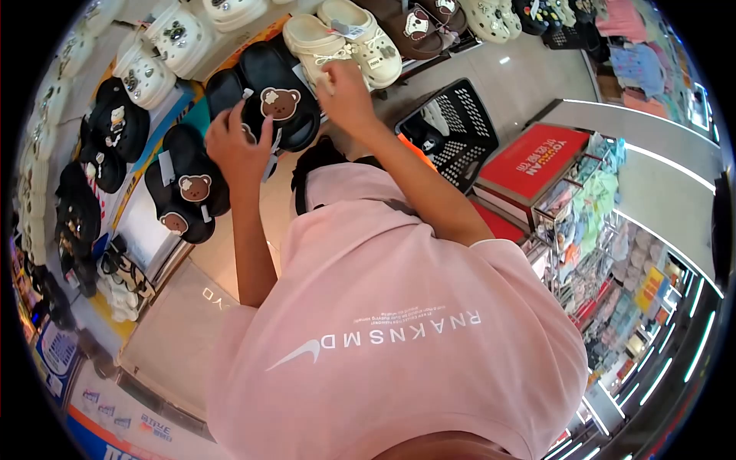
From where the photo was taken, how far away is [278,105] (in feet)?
1.135

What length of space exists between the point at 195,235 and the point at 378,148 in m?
0.450

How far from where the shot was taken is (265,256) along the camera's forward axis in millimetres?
389

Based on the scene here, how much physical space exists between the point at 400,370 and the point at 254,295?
31.3 centimetres

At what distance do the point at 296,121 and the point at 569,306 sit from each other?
2078 mm

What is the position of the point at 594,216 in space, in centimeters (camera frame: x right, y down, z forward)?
(138.9, -9.3, 94.6)

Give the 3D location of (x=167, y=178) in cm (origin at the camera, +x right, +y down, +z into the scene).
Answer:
(-43.6, -11.4, 35.7)

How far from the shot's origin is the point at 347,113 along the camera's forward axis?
1.126 feet

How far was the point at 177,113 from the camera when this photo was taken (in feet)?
1.244

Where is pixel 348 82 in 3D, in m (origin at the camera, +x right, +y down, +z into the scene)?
(-0.033, -0.235, 0.319)

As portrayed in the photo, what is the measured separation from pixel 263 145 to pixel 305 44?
215 mm

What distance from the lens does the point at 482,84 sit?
1.355m

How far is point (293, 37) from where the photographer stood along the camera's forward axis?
0.326 metres

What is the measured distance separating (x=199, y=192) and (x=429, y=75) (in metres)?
1.531

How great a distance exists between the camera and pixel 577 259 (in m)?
1.089

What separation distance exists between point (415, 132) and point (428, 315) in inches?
44.20

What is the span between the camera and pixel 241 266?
0.365m

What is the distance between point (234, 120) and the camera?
0.291 m
